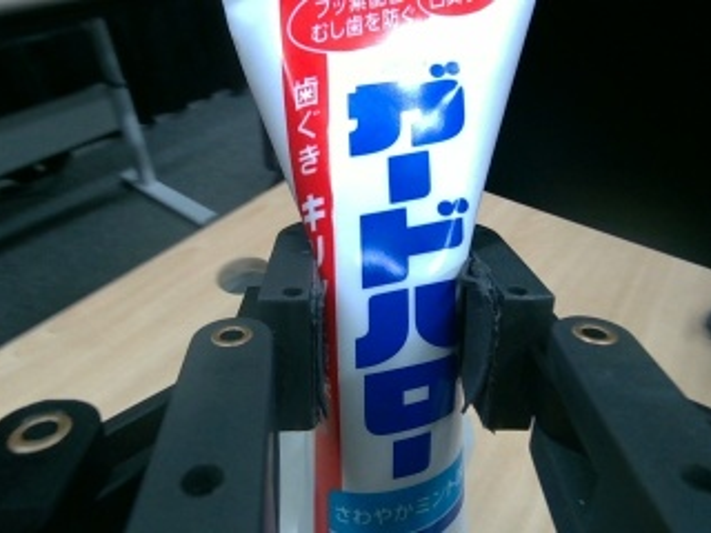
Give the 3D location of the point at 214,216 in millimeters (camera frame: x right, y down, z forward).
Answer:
(-444, -157, 1505)

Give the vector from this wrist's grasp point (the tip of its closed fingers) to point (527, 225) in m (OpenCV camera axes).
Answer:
(0.159, -0.046, 0.358)

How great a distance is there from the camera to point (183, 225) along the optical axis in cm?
150.3

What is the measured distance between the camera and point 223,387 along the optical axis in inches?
2.51

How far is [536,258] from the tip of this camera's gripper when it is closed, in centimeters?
35.6

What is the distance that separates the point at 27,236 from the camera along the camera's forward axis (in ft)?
4.802

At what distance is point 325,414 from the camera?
0.096 meters

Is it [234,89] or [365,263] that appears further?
[234,89]

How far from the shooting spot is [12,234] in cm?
147.0

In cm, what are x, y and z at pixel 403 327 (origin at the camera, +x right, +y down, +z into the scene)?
(0.9, 1.2, 9.2)

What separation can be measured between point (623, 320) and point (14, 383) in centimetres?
45.3

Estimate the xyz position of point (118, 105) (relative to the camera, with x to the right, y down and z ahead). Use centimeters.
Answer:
(-71.7, -48.8, 143.5)

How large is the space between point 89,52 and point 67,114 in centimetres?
24.1

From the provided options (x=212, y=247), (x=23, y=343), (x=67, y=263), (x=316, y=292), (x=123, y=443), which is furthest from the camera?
(x=67, y=263)

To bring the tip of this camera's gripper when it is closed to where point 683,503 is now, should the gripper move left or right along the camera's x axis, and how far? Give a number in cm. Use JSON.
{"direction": "right", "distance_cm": 2.4}

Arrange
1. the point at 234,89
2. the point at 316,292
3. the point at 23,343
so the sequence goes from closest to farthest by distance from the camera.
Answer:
the point at 316,292
the point at 23,343
the point at 234,89

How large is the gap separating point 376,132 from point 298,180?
0.016 metres

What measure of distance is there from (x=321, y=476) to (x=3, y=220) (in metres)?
1.827

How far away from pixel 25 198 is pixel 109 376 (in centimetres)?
163.2

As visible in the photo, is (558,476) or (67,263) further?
(67,263)

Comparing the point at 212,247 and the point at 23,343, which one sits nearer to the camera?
the point at 23,343

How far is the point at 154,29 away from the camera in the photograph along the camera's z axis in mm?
1864

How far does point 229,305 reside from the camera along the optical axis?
1.282 ft

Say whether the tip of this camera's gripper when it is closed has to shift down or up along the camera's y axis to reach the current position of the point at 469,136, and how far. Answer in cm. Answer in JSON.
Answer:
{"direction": "up", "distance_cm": 2.9}

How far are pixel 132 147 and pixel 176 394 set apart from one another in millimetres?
1679

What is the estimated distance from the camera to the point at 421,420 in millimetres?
98

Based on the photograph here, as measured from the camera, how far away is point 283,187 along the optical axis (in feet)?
1.726
